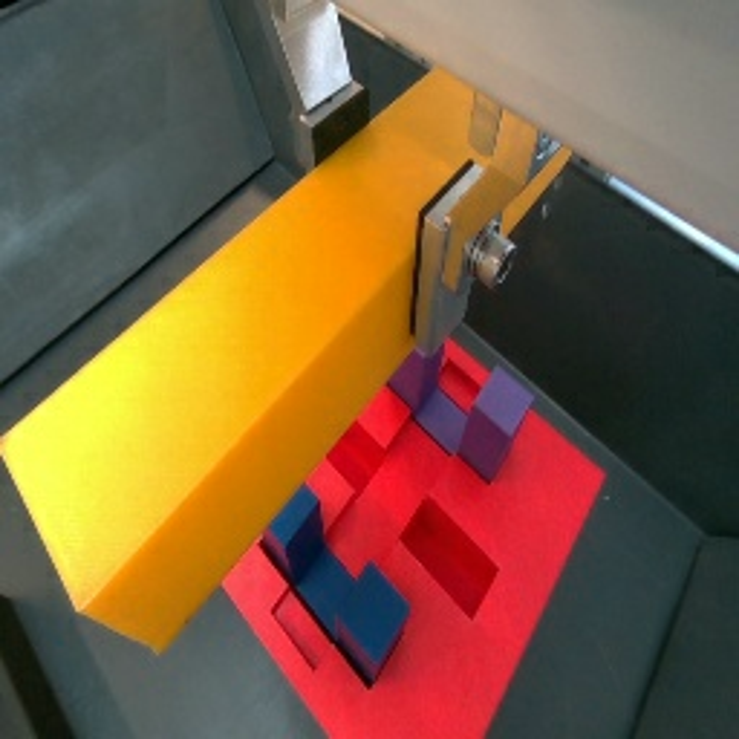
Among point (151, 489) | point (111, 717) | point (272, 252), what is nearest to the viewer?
point (151, 489)

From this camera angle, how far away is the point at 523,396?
30.0 cm

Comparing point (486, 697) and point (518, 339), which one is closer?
point (486, 697)

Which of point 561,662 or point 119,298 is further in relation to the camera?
point 119,298

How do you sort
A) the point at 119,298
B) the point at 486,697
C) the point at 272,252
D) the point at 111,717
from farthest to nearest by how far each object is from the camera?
the point at 119,298
the point at 111,717
the point at 486,697
the point at 272,252

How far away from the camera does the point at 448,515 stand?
323 mm

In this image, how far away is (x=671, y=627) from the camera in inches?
13.48

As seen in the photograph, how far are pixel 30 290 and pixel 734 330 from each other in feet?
1.889

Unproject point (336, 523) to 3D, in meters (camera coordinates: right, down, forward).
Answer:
(-0.018, 0.085, 0.329)

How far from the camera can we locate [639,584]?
355mm

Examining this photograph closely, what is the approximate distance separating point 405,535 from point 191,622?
0.560 feet

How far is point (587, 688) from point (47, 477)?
1.195 ft

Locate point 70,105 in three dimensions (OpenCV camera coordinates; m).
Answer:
(-0.285, -0.195, 0.438)

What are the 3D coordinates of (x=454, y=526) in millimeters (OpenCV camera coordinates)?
(68, 86, 325)

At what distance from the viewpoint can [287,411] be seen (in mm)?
102

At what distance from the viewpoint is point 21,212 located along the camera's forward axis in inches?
16.72

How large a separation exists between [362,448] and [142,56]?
0.386m

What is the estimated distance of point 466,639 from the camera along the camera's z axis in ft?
0.944

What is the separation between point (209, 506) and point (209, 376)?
21mm

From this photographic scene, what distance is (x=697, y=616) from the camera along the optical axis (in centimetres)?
32.7

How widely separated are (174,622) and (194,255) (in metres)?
0.442

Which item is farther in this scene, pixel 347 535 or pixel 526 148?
pixel 347 535

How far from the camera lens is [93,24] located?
442mm
